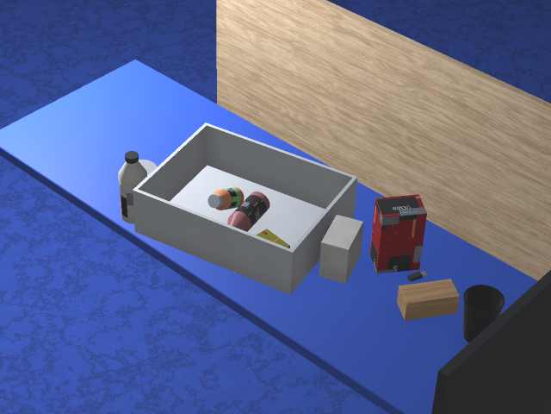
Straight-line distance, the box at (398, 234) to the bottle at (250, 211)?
1.1 feet
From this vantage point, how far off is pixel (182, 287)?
11.7 feet
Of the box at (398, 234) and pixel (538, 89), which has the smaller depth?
The box at (398, 234)
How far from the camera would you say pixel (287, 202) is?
9.3 feet
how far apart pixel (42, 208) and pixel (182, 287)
1.9 feet
